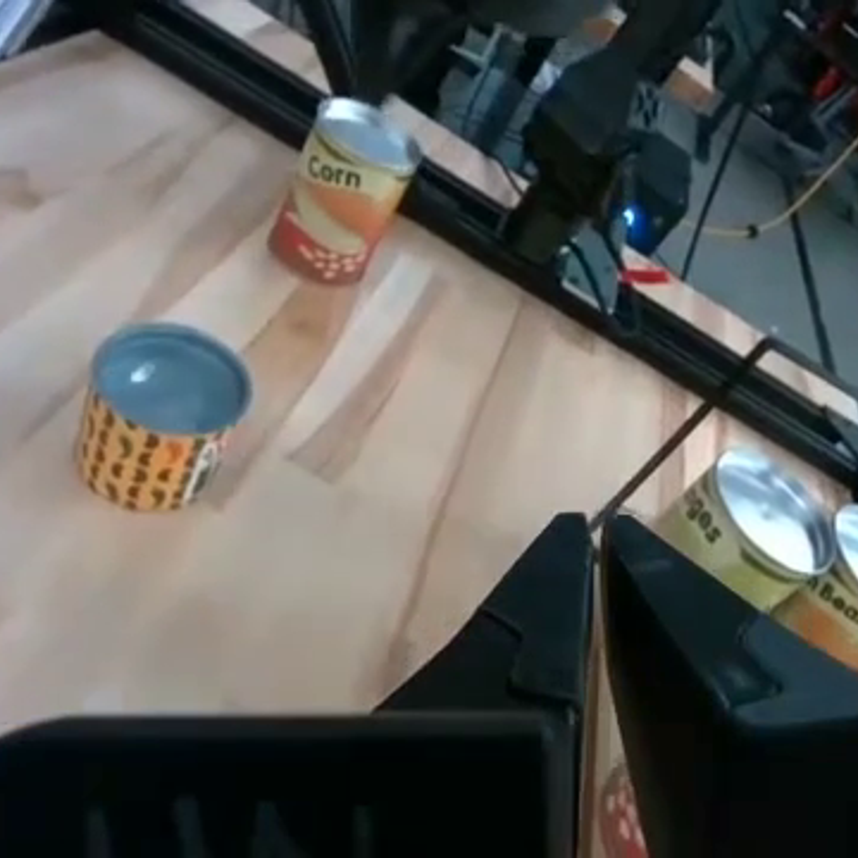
Q1. Length of the small can at (168,394) (longest side)? (Unit: centimetres) Round it. Reply in plain English.
A1. Estimated 8 cm.

Q2. The small can at (168,394) — depth? (Unit: centimetres) Round it. Reply in plain English.
A2. That's 33 cm.

